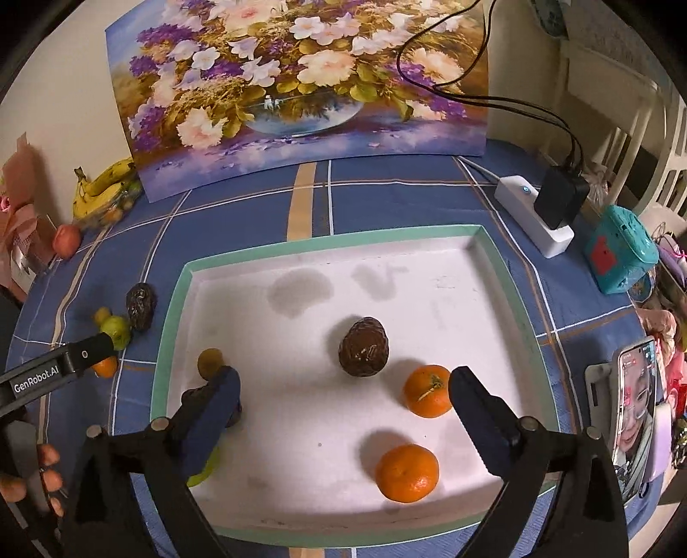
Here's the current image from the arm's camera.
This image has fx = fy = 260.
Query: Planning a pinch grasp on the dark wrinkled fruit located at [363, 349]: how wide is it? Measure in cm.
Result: 3.3 centimeters
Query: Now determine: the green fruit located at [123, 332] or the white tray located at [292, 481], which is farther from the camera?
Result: the green fruit
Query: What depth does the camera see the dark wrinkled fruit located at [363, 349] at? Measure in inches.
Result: 6.5 inches
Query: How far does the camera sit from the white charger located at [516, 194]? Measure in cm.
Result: 24.9 centimeters
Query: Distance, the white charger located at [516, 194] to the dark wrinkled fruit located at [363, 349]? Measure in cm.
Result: 26.3 centimeters
